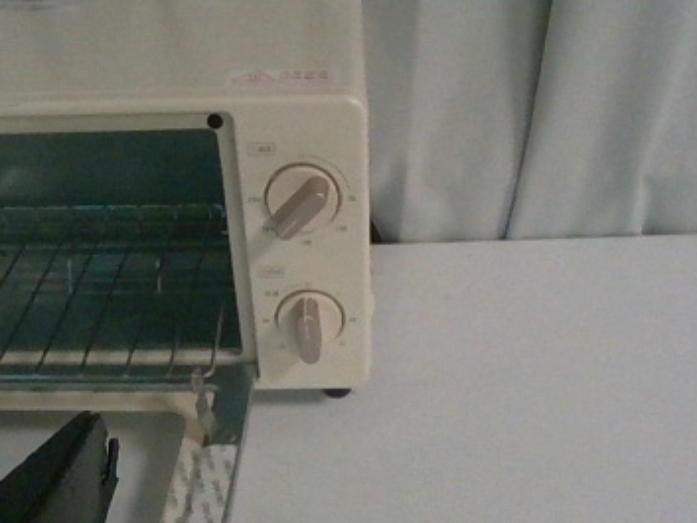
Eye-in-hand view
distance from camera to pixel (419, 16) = 20.7 inches
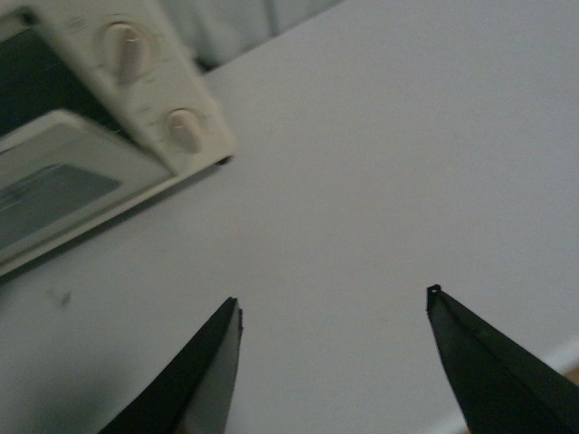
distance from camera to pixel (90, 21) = 9.0 inches
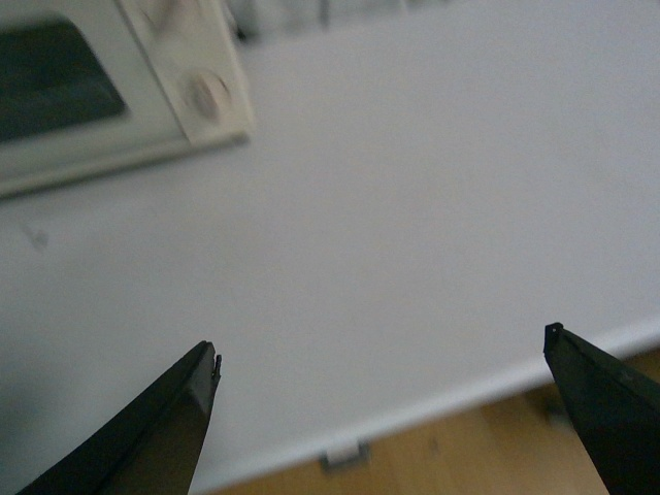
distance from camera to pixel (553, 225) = 14.0 inches
